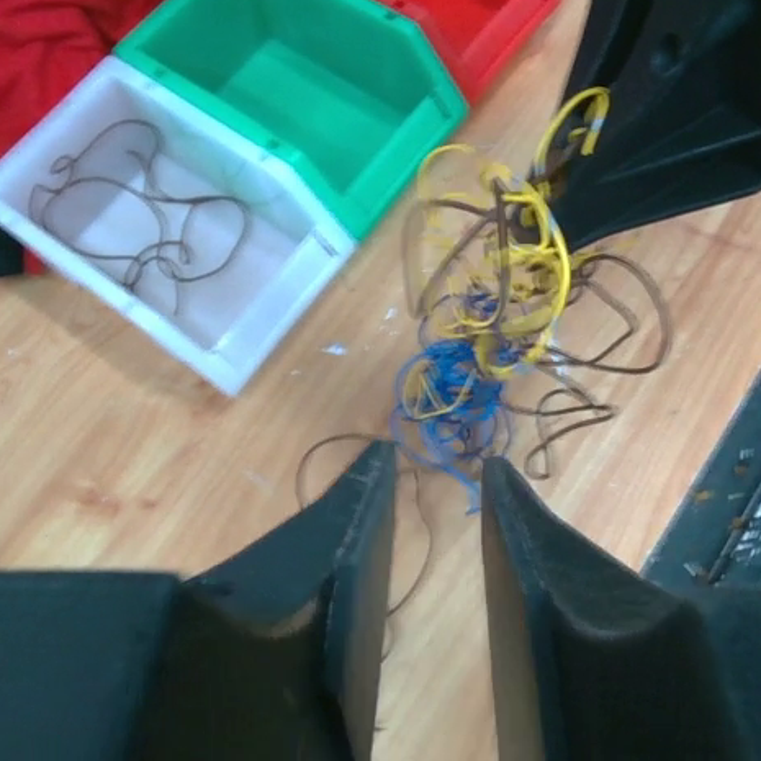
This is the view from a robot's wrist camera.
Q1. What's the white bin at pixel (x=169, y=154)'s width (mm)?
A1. 120

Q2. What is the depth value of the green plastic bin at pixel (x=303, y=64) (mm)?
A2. 511

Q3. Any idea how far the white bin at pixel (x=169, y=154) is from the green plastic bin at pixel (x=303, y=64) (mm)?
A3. 119

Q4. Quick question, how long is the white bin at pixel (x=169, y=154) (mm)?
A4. 186

